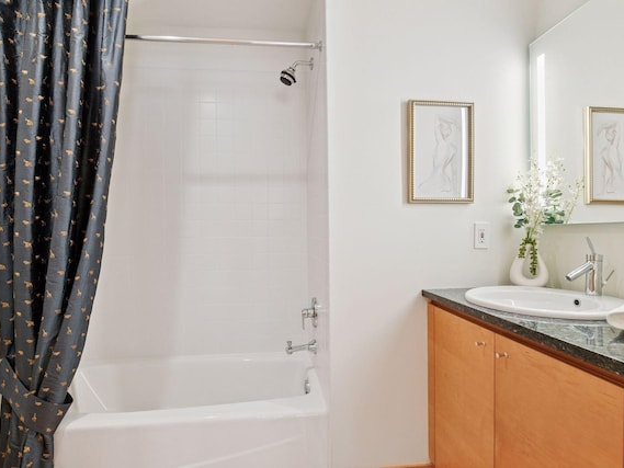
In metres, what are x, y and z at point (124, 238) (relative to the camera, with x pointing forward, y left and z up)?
(2.12, 1.11, -0.03)

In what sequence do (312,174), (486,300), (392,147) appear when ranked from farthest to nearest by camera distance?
(312,174) > (392,147) > (486,300)

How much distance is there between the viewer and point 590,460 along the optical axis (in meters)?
0.85

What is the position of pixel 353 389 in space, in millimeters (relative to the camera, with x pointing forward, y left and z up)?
(1637, -184, -694)

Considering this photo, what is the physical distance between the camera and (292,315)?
231cm

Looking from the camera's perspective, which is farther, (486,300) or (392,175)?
(392,175)

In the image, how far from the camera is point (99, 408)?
1947 millimetres

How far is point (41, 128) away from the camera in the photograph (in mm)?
1447

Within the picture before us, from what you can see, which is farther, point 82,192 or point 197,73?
point 197,73

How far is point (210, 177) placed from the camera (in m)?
2.21

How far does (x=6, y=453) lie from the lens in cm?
140

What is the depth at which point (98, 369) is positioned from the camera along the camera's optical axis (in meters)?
2.02

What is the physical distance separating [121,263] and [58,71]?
1084 millimetres

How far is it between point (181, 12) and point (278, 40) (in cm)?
58

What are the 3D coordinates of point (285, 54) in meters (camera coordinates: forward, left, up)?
(2.26, 0.17, 1.12)

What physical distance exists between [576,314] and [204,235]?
5.99 feet

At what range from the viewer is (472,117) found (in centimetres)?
171

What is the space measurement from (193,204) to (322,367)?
121 cm

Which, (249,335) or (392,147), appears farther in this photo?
(249,335)

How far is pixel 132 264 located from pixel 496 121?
6.86ft

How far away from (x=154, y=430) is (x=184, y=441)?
131 mm

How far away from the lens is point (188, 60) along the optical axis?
2.17m

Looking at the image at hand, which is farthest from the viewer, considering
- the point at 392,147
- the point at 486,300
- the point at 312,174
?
the point at 312,174
